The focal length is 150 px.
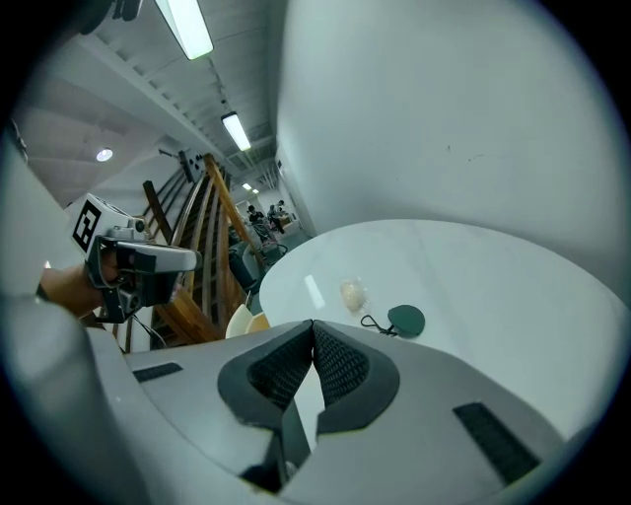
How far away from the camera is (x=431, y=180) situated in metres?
0.375

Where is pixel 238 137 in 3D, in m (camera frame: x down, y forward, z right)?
(-1.731, 1.795, -1.187)

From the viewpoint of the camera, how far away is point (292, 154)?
184.7cm

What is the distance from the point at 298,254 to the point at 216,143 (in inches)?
115.94

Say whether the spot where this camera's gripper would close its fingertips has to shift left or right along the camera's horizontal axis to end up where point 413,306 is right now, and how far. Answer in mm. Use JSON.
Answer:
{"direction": "right", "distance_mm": 167}

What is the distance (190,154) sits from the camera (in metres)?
3.390

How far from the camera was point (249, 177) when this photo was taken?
12.037 ft

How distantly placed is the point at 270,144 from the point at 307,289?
3.526 metres

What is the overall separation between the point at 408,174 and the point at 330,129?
606 mm

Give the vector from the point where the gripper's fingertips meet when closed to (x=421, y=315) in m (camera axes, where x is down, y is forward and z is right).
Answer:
(0.043, 0.079, 0.164)

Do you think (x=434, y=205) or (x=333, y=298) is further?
(x=434, y=205)

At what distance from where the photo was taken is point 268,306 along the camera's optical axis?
371mm

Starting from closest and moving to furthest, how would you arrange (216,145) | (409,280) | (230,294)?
(409,280) < (230,294) < (216,145)

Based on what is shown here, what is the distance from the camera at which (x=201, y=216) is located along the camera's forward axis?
4.245ft

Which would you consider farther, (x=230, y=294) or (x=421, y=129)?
(x=230, y=294)

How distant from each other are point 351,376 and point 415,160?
1.904 feet

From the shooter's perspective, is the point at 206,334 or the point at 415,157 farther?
the point at 206,334

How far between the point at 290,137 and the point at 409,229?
1.866 metres

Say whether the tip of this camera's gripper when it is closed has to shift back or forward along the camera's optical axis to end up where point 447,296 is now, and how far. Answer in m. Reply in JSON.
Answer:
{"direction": "forward", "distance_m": 0.086}

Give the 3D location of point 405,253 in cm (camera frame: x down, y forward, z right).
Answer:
(0.7, 33.8, 22.3)

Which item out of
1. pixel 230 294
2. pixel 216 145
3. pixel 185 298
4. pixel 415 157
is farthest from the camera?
pixel 216 145

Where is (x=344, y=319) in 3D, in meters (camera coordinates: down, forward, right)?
(0.121, 0.250, 0.051)

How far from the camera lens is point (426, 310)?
0.636ft

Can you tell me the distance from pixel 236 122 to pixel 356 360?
241.3 centimetres

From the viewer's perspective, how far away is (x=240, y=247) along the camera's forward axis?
1.999m

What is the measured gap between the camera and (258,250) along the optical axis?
2.829m

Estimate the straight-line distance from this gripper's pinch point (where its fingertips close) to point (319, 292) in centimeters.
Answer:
24.5
